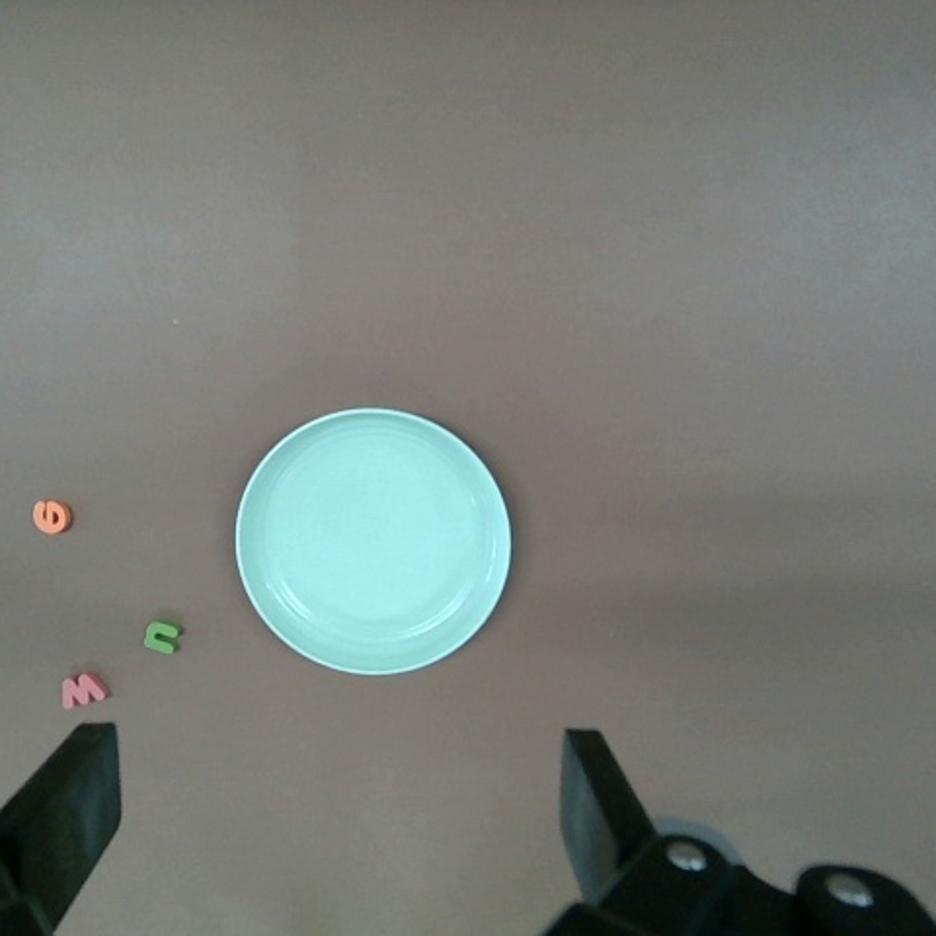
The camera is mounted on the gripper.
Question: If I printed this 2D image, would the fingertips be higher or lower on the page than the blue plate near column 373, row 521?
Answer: lower

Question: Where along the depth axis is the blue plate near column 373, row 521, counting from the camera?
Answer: 56 cm

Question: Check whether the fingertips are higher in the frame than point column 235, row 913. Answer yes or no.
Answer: yes

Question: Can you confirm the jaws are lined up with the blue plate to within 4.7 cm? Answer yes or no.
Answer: yes

